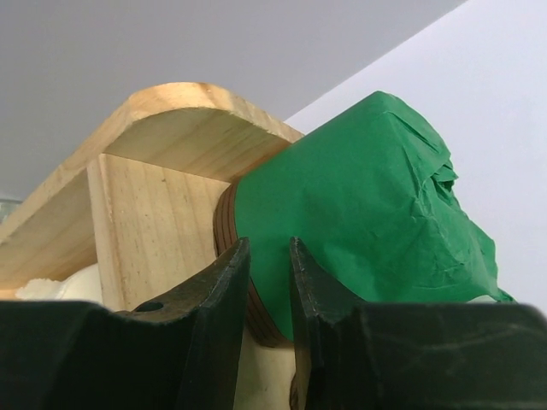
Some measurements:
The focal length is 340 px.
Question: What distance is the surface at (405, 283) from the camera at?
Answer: 0.123 metres

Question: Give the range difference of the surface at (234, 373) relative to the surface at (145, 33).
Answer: -0.210 metres

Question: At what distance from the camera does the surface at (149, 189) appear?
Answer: 0.162 metres

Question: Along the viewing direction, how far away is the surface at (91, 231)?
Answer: 0.223 metres

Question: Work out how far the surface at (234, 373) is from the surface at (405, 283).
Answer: 0.069 metres

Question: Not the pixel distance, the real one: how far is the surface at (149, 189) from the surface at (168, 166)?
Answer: 0.020 metres

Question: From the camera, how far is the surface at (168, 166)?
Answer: 0.176 metres

